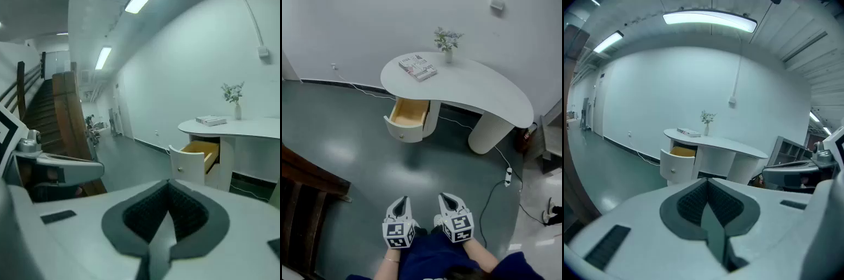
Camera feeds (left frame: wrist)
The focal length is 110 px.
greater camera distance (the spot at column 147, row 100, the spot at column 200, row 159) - the spot at column 147, row 100
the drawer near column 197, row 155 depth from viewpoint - 47cm
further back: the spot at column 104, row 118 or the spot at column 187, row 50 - the spot at column 104, row 118
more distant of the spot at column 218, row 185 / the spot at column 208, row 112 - the spot at column 208, row 112
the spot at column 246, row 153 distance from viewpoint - 71cm
